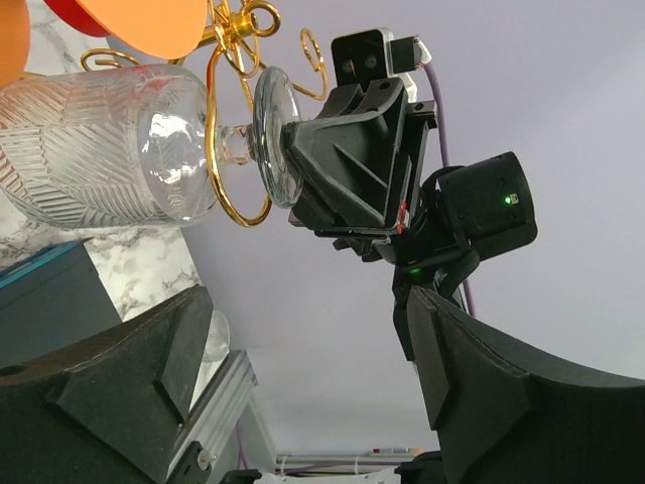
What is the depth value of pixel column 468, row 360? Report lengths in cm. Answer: 8.9
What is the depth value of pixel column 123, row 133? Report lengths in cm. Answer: 14.7
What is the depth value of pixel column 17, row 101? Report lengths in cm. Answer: 15.6
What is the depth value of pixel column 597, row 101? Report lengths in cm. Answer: 49.3
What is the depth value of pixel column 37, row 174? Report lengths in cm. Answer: 15.6
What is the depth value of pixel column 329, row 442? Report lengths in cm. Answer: 85.3
